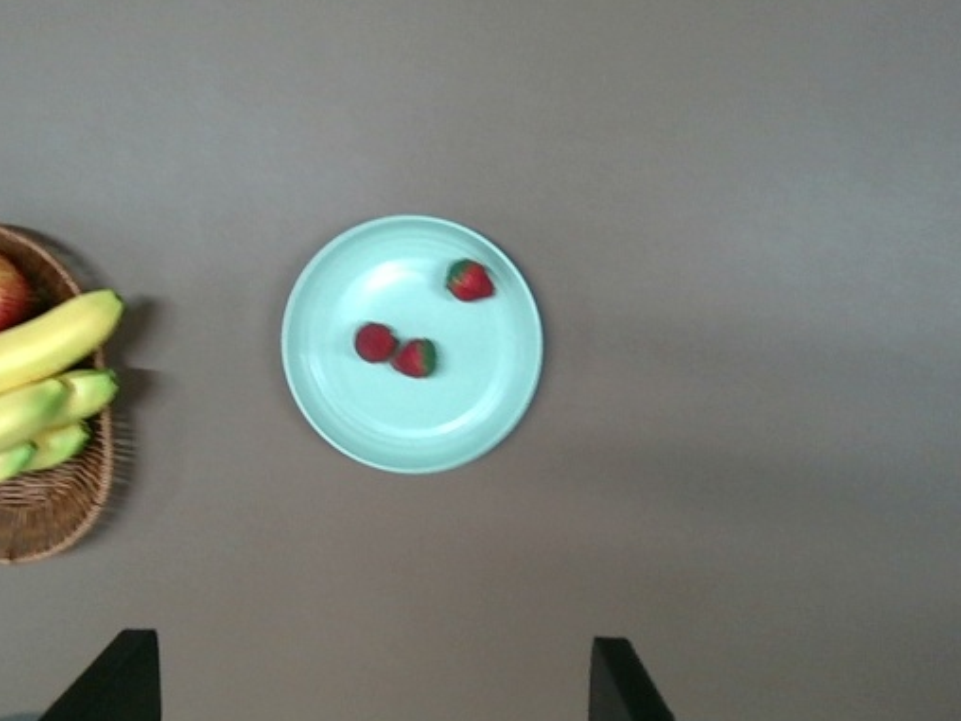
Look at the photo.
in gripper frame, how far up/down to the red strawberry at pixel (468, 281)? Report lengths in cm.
11.8 up
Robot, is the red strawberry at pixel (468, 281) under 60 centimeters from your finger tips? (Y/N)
Y.
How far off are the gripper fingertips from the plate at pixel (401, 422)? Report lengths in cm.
43.1
